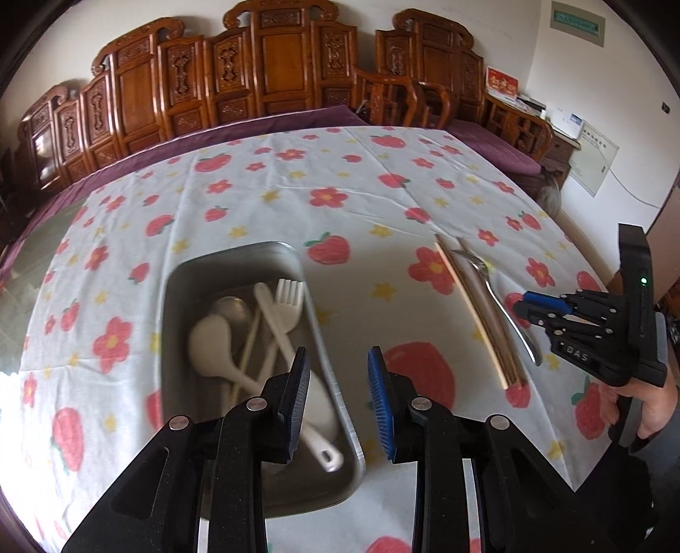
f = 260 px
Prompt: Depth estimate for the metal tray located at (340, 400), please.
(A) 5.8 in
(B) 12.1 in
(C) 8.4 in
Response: A

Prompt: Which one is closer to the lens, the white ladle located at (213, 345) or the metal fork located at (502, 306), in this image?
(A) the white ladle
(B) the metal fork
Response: A

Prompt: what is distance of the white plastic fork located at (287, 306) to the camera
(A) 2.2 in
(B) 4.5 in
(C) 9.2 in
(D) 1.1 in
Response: C

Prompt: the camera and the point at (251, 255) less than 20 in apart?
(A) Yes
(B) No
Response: A

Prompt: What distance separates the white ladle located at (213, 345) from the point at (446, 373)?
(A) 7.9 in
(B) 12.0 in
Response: A

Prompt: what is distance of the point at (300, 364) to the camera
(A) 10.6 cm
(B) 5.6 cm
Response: A

